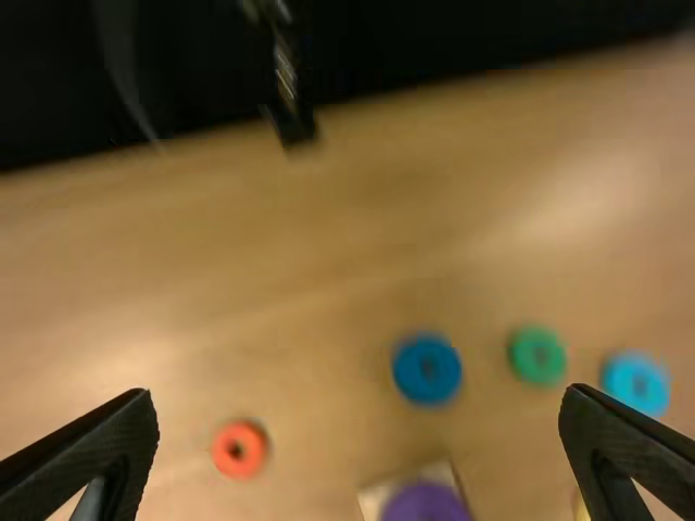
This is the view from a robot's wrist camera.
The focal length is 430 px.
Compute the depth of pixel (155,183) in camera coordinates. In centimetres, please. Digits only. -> 47.9
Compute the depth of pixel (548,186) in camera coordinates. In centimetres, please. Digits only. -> 53.6
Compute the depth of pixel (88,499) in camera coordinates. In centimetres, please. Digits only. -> 6.4
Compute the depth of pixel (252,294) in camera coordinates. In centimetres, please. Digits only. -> 43.6
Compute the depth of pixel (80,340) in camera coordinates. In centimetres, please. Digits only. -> 39.9
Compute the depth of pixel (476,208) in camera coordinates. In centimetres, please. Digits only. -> 50.9
